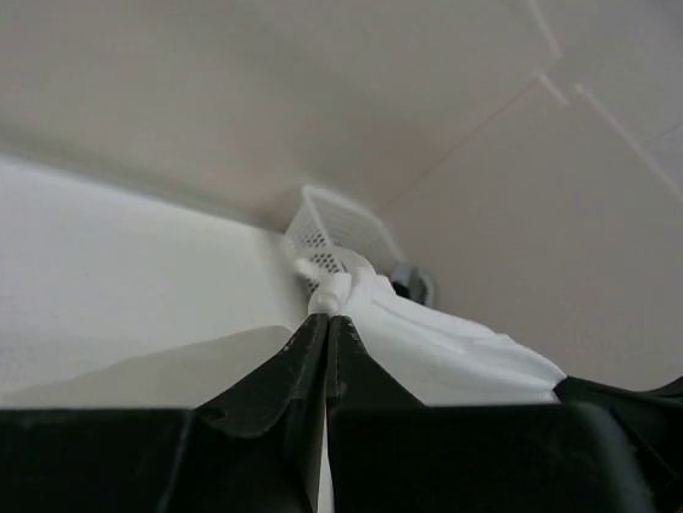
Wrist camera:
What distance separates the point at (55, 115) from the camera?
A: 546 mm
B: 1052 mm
A: 546 mm
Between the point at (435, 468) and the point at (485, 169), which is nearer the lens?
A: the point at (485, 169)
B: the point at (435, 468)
B: the point at (435, 468)
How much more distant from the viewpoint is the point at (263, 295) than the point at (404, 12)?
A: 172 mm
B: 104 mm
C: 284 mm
B: 104 mm
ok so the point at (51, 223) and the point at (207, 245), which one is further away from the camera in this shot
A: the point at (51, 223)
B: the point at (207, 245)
B: the point at (207, 245)
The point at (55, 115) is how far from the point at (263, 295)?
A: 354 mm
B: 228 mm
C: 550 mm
A: 354 mm
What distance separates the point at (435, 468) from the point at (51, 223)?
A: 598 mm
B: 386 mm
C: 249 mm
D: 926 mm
A: 598 mm
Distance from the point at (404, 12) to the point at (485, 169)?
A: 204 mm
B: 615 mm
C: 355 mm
C: 355 mm
